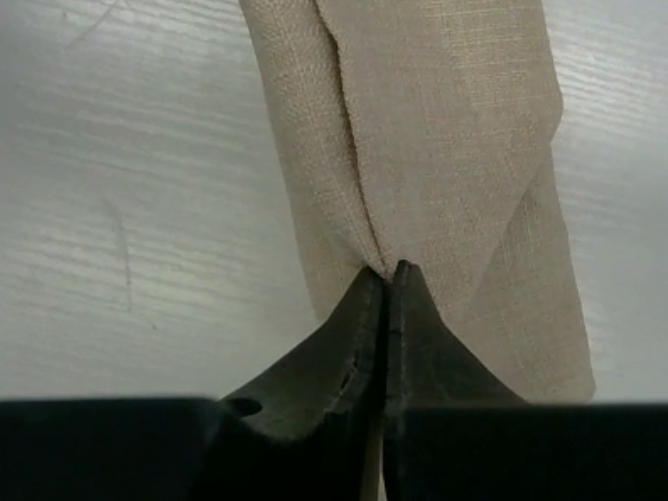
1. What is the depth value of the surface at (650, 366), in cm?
22 cm
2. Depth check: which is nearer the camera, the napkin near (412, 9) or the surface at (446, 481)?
The surface at (446, 481)
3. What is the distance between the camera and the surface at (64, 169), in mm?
211 mm
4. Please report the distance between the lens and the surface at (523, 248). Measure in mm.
203 mm
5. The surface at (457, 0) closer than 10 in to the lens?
Yes
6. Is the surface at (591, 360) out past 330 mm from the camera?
No
